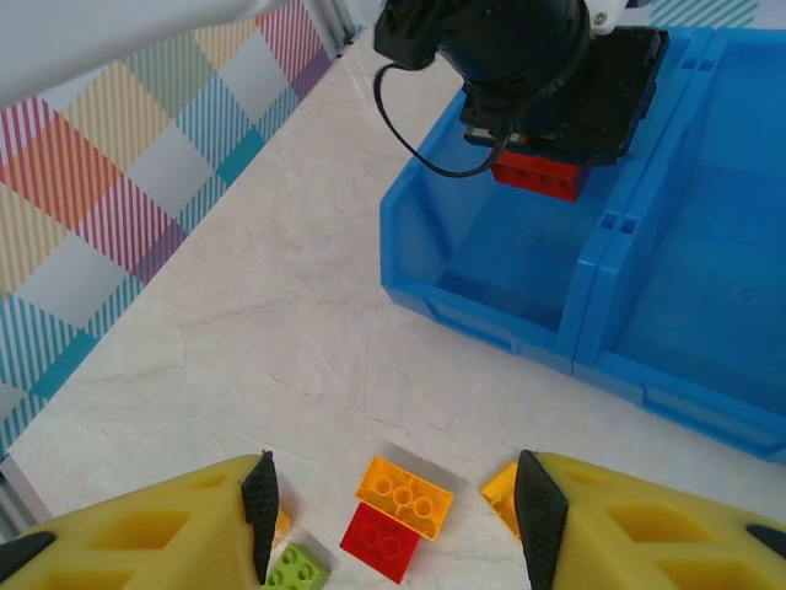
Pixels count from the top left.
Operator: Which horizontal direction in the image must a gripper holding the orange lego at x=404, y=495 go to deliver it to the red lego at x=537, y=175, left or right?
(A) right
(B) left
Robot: (A) right
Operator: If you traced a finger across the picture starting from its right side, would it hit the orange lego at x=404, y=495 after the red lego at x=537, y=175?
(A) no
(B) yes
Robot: (B) yes
